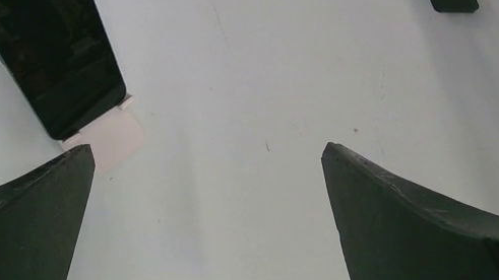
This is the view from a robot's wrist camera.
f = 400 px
### which way to nudge the arm for the dark phone located at [37, 29], left or right
left

### Compute the distance along the gripper's forward axis from the finger tips to the dark phone located at [37, 29].
11.2 cm

### How far forward must the end effector still travel before its fingertips draw even with the small white phone stand located at [112, 139]?
12.0 cm

### From the wrist camera view, is the small white phone stand located at [112, 139] on the gripper's left side? (Y/N)
Y

